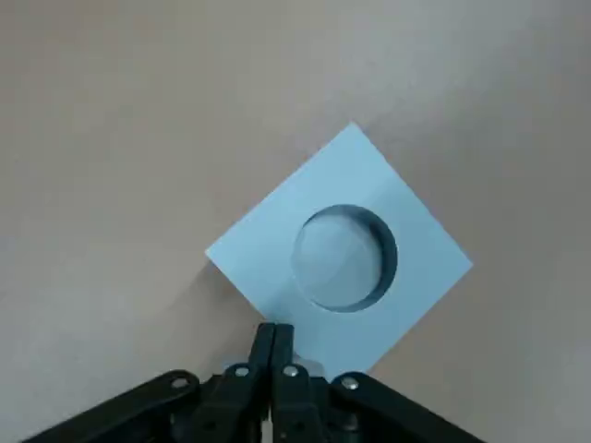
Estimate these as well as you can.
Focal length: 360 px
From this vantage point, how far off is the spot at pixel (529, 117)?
0.266 meters
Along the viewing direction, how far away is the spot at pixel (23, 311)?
0.223 meters
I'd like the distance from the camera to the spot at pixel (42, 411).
0.224 meters
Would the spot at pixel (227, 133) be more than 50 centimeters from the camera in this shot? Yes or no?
no
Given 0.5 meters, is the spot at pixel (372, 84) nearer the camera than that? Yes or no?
yes
